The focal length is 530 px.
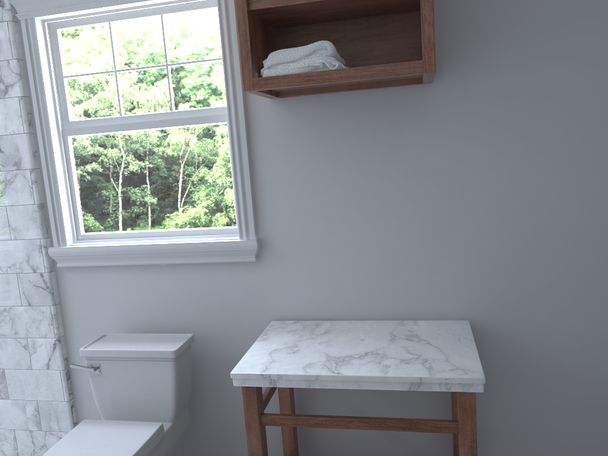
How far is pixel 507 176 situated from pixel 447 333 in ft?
2.12

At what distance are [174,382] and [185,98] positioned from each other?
1324 cm

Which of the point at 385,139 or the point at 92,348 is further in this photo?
the point at 92,348

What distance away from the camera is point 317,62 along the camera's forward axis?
1.76 meters

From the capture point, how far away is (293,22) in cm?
201

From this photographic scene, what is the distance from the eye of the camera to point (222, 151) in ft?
47.2

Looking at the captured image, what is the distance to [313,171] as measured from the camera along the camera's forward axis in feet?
7.15

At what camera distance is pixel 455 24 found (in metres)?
1.98

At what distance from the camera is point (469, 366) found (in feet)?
5.58

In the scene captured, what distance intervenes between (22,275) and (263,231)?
3.42 meters

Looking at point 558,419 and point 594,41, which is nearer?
point 594,41

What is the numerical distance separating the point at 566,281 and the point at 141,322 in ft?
6.05

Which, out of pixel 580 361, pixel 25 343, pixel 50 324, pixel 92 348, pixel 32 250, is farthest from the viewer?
pixel 32 250

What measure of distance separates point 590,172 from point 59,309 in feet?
7.85

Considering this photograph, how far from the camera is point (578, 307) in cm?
205

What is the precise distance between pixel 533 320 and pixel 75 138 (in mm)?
13969

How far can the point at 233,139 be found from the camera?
7.24ft

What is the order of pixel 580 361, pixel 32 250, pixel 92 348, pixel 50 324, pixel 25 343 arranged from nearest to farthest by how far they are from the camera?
pixel 580 361, pixel 92 348, pixel 50 324, pixel 25 343, pixel 32 250

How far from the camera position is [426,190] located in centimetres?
210

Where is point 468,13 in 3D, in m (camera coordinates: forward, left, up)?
(1.96, -0.61, 0.80)

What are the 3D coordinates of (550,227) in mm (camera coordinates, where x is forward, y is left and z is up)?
(2021, -947, 3)

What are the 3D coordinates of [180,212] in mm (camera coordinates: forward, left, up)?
(14242, 3332, 426)

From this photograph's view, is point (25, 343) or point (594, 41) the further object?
point (25, 343)
